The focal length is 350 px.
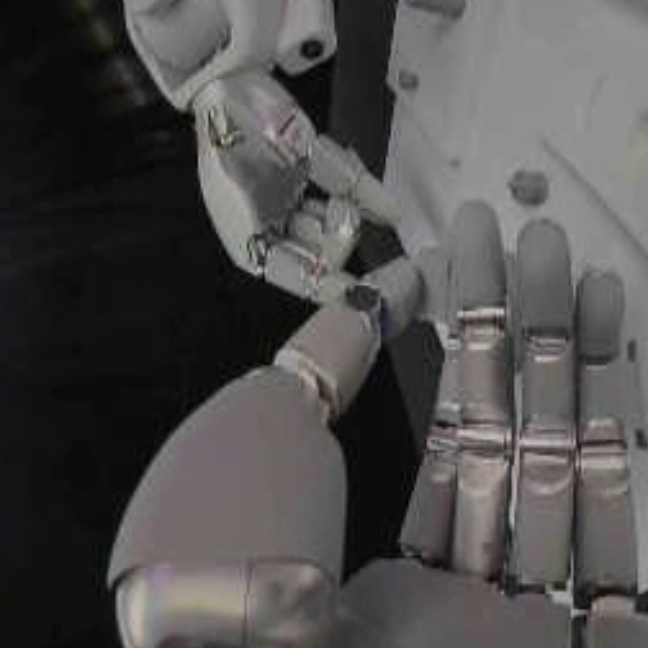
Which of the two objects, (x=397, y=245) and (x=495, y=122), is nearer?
(x=495, y=122)

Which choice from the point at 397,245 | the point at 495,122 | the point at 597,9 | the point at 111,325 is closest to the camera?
the point at 597,9

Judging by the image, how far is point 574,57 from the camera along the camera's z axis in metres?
0.113

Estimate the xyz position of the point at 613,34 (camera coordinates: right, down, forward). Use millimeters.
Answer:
(109, -99, 92)

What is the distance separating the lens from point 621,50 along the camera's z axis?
90 mm

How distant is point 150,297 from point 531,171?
1116 mm

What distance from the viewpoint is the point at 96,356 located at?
89.9 centimetres

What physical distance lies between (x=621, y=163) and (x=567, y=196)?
37 millimetres

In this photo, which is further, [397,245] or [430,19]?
[397,245]

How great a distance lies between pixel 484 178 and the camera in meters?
0.202

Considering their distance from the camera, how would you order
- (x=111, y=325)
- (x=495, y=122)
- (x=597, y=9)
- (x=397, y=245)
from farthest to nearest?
(x=111, y=325) > (x=397, y=245) > (x=495, y=122) > (x=597, y=9)

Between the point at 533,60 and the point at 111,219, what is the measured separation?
5.048 ft

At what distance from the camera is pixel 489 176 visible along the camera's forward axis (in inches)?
7.74

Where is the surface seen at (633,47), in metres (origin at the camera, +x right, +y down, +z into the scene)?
(0.112, -0.090, 0.084)

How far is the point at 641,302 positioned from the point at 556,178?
66 mm

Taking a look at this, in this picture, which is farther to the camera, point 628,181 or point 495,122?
point 495,122

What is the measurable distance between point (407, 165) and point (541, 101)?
19.5 centimetres

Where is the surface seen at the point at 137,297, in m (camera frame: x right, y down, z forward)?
(-0.599, -0.077, 1.056)

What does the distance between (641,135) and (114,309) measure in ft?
3.989

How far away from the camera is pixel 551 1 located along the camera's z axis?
0.120m

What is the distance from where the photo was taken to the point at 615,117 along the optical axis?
0.097 m

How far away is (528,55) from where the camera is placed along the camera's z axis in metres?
0.143

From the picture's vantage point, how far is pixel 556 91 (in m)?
0.128
